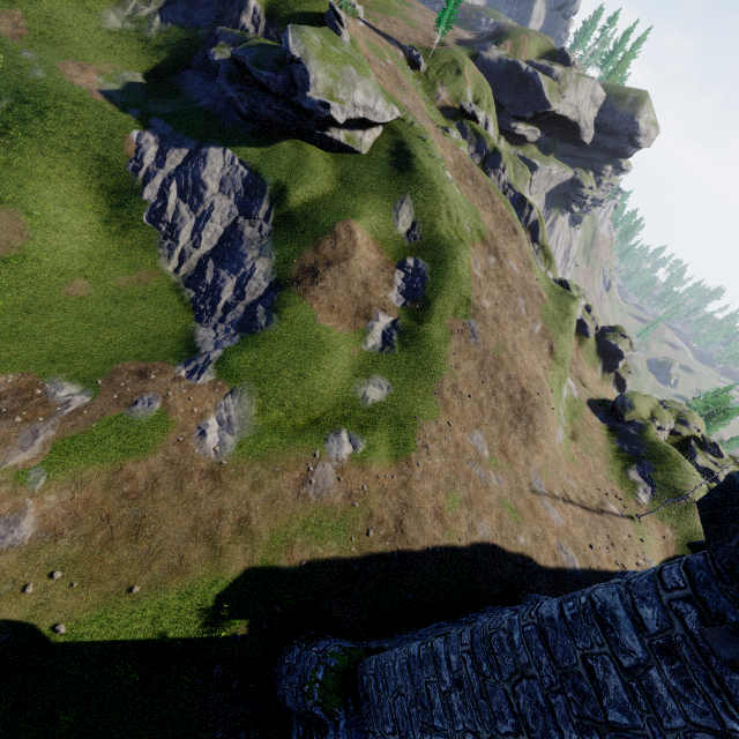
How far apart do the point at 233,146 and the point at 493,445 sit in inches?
1291

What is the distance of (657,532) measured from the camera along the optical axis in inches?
1136

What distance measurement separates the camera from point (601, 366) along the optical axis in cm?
5456

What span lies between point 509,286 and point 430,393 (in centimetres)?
1664

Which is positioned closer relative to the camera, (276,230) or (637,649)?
(637,649)

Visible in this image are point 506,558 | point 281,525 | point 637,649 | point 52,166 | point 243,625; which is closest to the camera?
point 637,649

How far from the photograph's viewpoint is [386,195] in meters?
34.2

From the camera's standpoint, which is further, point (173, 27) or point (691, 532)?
point (173, 27)

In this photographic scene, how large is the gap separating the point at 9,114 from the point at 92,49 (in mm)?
12579

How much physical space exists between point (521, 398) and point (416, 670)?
2241 centimetres

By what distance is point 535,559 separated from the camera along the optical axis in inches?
826

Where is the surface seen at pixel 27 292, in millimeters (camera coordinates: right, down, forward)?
(-21977, -4929, 23719)

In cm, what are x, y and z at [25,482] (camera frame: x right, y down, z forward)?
(-1396, 458, 1502)

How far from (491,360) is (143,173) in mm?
32918

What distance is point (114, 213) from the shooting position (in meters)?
30.2

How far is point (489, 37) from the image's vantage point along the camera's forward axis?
66312 millimetres

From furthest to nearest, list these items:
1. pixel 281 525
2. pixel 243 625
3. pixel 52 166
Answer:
1. pixel 52 166
2. pixel 281 525
3. pixel 243 625

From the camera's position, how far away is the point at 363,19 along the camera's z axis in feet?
166

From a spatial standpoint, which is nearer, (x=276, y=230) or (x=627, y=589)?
(x=627, y=589)

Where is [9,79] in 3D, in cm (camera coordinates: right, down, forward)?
(-2832, -2287, 2909)

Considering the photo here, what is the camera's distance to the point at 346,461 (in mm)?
20500

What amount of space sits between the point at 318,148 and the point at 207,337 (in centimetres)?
2213

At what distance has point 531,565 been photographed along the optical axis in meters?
20.6
